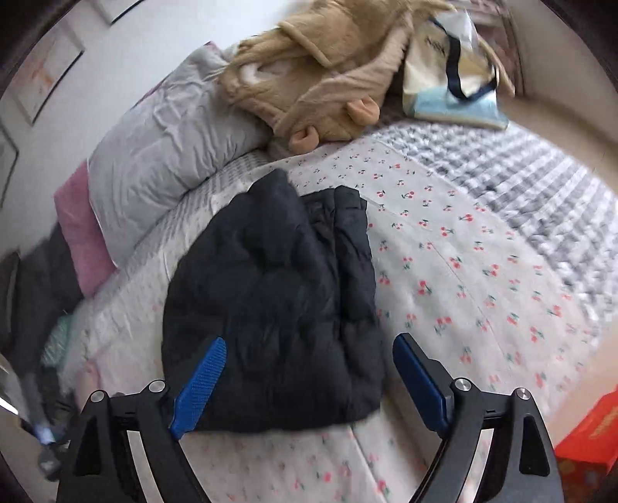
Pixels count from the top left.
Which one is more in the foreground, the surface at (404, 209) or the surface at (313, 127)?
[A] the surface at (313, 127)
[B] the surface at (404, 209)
B

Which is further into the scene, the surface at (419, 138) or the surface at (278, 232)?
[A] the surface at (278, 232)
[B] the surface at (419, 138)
B

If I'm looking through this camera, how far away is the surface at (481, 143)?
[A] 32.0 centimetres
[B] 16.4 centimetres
A

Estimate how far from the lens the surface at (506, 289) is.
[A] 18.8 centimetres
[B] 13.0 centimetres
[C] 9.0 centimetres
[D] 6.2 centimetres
A

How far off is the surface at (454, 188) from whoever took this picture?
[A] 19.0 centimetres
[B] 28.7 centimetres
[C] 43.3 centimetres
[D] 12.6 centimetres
B

